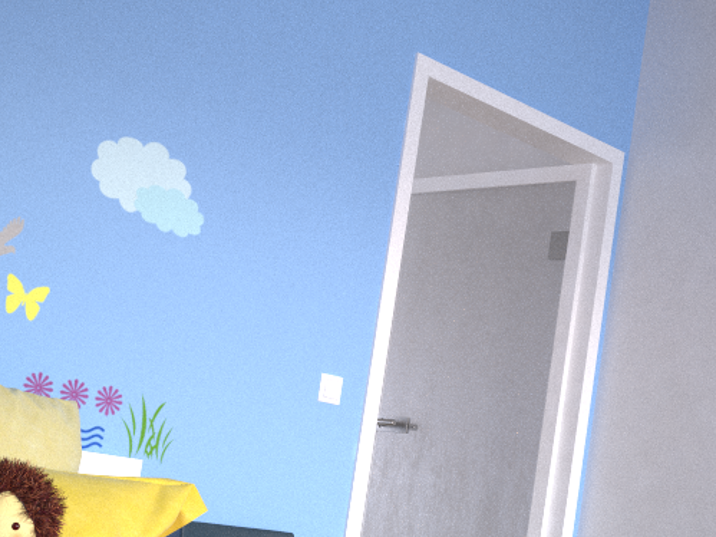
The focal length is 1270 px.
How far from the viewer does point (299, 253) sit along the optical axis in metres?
3.55

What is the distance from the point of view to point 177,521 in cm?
258

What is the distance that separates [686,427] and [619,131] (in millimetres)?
1090

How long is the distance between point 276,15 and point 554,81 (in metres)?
1.16

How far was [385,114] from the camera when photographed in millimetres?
3787

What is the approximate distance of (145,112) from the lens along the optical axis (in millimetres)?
3245

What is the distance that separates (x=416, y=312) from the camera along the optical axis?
4.95 m

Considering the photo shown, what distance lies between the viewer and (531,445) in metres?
4.42

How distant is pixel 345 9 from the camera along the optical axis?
370 centimetres

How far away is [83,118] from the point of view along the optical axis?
3128mm

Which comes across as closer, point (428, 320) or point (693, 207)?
point (693, 207)

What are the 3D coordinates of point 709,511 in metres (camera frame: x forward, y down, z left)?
(3.97, 0.77, -1.12)

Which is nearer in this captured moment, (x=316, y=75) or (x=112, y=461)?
(x=112, y=461)

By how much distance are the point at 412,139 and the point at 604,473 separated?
1.36m

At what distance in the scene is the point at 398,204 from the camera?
3795 mm

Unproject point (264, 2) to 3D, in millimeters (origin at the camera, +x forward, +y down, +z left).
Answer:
(3506, -710, 250)

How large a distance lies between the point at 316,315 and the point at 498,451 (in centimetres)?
123

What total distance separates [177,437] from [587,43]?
2079 mm

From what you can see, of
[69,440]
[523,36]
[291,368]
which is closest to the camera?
[69,440]

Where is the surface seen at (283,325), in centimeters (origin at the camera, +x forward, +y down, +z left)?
(351, 16, 21)

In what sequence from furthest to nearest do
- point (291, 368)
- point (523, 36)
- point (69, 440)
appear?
point (523, 36), point (291, 368), point (69, 440)

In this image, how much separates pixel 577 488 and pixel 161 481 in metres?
2.11

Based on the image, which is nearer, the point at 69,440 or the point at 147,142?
the point at 69,440
